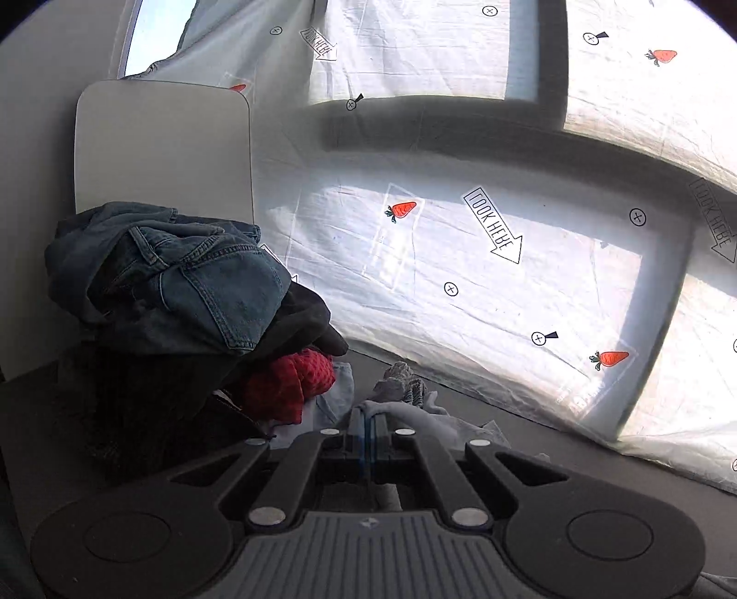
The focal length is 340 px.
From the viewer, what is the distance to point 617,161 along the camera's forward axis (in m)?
0.38

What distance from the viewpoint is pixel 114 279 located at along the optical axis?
0.28 meters

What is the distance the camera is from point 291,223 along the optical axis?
2.390ft

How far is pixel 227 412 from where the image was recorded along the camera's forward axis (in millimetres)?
381

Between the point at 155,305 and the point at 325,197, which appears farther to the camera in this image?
the point at 325,197

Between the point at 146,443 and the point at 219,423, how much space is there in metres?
0.10

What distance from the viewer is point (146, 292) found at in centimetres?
30.1

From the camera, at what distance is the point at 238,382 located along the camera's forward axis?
1.435 ft

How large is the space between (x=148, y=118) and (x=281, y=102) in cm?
30.7

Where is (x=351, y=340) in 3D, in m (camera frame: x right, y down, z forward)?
(-0.037, 0.010, 0.801)

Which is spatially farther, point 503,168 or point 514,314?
point 514,314

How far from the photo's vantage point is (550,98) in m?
0.41

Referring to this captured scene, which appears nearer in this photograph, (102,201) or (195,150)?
(102,201)

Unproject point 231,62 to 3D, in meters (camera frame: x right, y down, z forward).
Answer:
(-0.294, -0.590, 0.524)

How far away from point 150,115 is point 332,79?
393 millimetres

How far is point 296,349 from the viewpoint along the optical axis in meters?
0.45

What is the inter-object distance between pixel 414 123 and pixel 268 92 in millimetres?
342

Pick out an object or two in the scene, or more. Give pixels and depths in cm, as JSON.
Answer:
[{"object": "black garment", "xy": [309, 318], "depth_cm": 46.3}]
